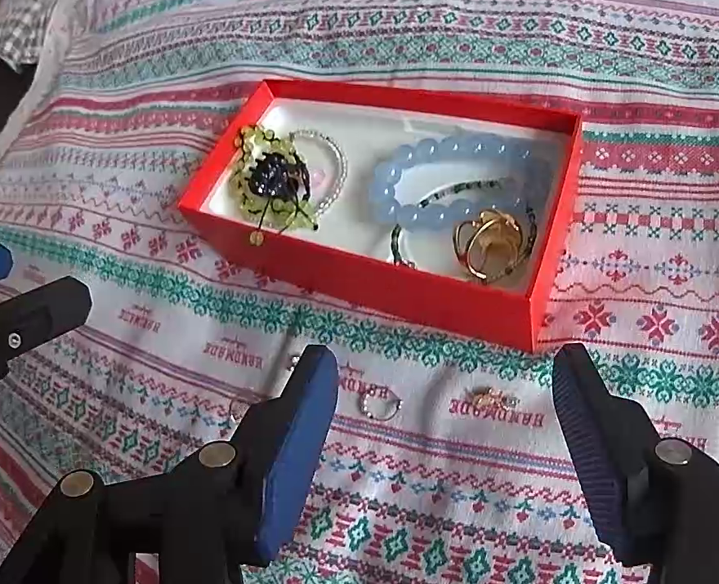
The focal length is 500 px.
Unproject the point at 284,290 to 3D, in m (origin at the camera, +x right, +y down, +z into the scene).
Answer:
(-0.041, 0.000, 0.273)

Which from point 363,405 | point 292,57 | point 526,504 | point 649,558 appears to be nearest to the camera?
point 649,558

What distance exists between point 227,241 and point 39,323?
4.69 inches

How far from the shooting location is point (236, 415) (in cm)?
25.3

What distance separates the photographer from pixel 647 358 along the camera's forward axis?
19.0 cm

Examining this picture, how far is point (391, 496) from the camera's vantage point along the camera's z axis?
0.212 m

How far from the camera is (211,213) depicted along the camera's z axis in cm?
26.0

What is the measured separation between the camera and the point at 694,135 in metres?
0.219

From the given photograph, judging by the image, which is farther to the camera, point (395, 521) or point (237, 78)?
point (237, 78)

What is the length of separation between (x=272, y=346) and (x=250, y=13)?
0.292m

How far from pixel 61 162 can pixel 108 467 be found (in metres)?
0.269

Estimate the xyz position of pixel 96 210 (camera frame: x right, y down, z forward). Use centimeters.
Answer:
(-19.8, -5.3, 33.5)

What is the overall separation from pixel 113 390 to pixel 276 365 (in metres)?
0.115

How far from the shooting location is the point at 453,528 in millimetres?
193

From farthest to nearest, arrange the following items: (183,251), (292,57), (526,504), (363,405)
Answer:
(292,57) > (183,251) > (363,405) > (526,504)

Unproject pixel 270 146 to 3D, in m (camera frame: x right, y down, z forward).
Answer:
(-0.052, -0.080, 0.272)

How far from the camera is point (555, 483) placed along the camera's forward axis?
18.6 centimetres

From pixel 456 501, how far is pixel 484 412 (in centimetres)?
4.2

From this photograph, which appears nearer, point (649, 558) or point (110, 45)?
point (649, 558)

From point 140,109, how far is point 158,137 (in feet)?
0.206

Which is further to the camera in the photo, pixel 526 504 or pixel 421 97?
pixel 421 97

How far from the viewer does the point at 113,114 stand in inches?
15.94

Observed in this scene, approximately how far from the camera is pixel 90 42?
0.504 m
